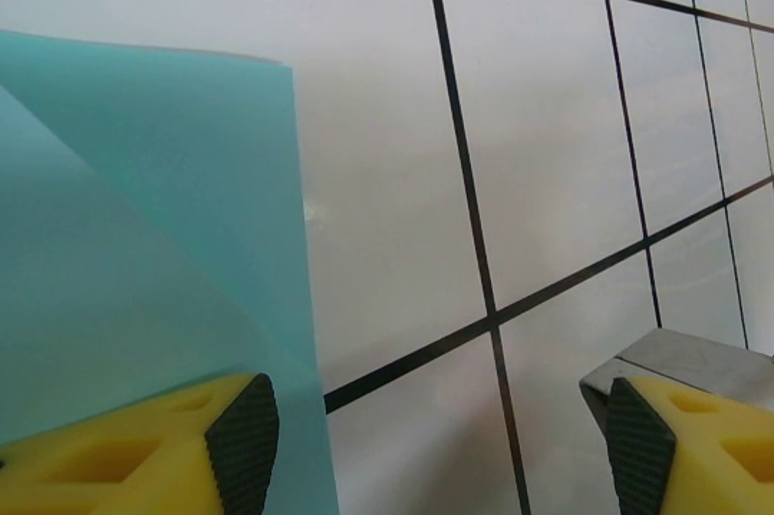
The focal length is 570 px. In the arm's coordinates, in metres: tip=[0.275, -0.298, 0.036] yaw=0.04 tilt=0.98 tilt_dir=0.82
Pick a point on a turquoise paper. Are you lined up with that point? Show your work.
Turquoise paper: pixel (142, 246)
Spot straight below the gripper: (330, 381)
Offset right in the image: about -0.038 m
Offset up in the image: about 0.026 m
Image right, in the arm's axes = (cos(yaw), sin(yaw)) = (cos(0.04), sin(0.04)) = (0.999, 0.040)
Image up, in the arm's axes = (-sin(yaw), cos(yaw)) = (-0.040, 0.999)
Move = offset right * image right + offset up * image up = -0.038 * (0.999, 0.040) + 0.026 * (-0.040, 0.999) = (-0.039, 0.024) m
New position = tip + move = (0.275, -0.298) + (-0.039, 0.024) = (0.236, -0.274) m
Length of the move = sqrt((-0.039)^2 + 0.024^2) = 0.046 m
Lined up (within 0.02 m)? 0.046 >= 0.02, so no
